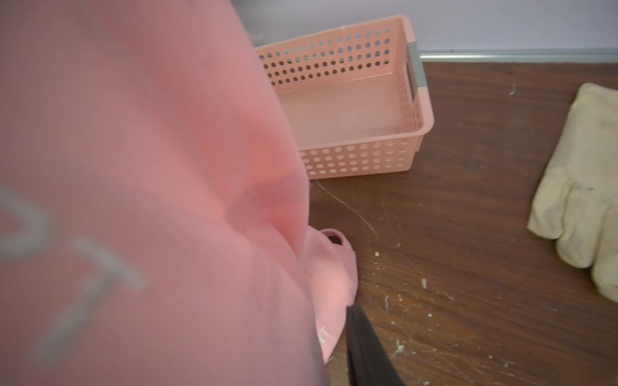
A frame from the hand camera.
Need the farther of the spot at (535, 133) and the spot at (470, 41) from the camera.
The spot at (470, 41).
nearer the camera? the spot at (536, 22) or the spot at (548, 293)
The spot at (548, 293).
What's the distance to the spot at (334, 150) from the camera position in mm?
260 millimeters.
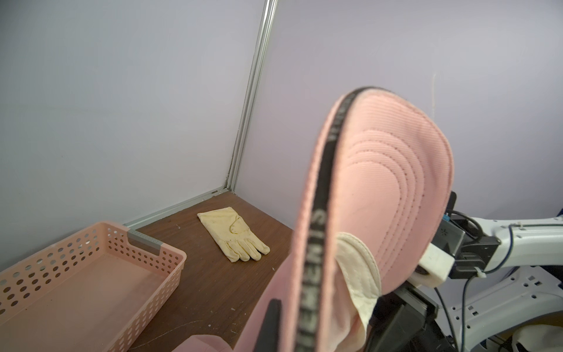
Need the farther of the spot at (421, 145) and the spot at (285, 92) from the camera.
The spot at (285, 92).
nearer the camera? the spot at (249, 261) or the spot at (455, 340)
The spot at (455, 340).
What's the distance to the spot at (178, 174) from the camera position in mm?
635 millimeters.
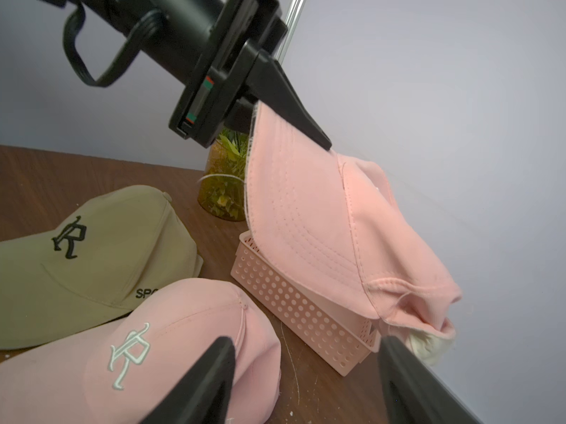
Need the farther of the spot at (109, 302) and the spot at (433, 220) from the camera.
The spot at (433, 220).
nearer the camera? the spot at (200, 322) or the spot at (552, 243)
The spot at (200, 322).
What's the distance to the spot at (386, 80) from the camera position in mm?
564 millimeters.
